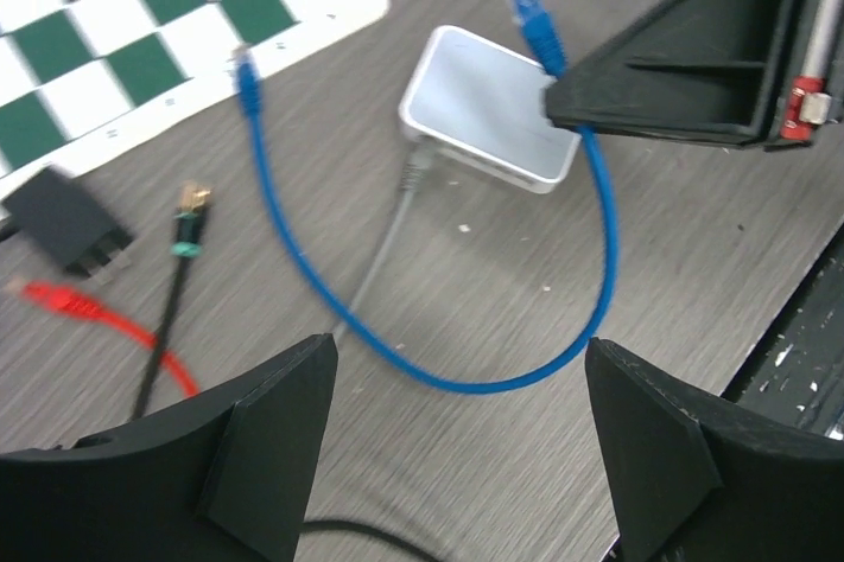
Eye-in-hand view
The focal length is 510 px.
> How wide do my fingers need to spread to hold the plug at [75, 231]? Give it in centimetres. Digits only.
3.7
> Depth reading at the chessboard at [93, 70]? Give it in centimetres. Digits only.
29.6
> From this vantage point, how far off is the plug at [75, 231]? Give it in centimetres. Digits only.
26.2
